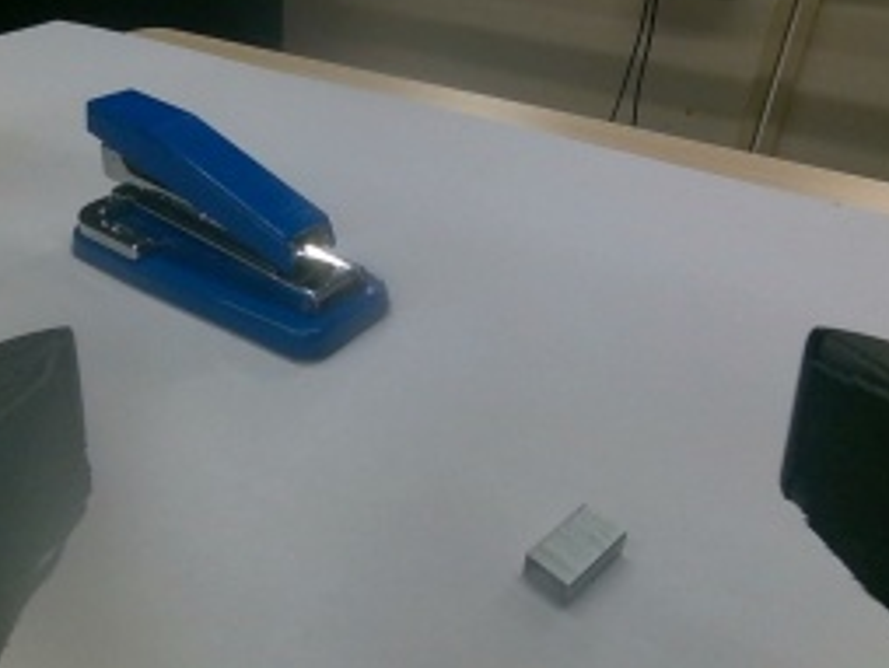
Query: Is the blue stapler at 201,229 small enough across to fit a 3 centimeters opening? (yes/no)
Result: No.
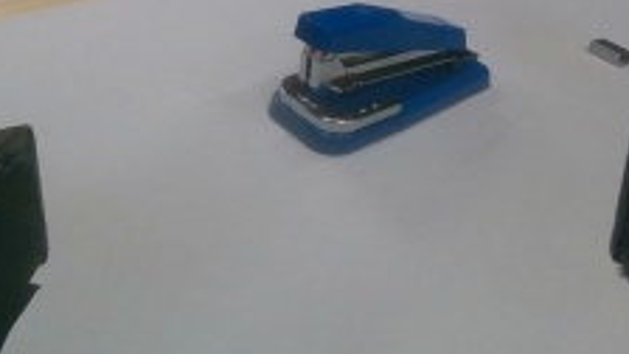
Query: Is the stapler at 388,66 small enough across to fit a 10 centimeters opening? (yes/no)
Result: Yes.
